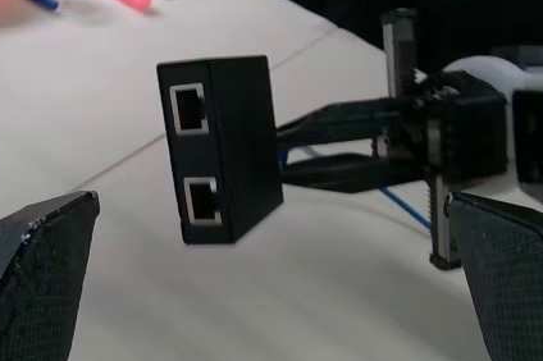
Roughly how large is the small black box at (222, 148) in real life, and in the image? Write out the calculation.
Real size ≈ 5.5 cm
Opposite edges: (211, 59), (234, 242)
Size in the image = √((234 − 211)² + (242 − 59)²) = 184 px
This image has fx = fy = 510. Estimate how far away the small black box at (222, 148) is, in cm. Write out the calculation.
Depth = focal length × real size / size in the image = 510 × 5.5 / 184 = 15.2 cm
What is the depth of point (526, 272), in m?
0.07
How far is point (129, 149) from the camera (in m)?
0.34
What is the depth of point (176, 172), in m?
0.15
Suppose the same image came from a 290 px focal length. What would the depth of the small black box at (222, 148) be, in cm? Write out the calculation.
Depth = focal length × real size / size in the image = 290 × 5.5 / 184 = 8.7 cm
